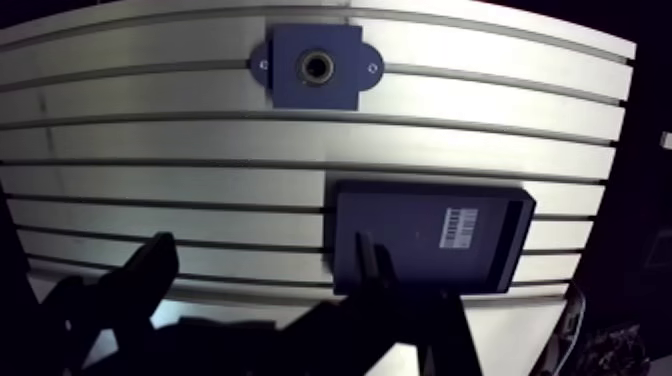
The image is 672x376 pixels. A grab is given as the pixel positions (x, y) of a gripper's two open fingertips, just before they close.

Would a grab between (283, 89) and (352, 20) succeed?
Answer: No

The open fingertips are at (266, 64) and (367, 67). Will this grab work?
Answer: Yes

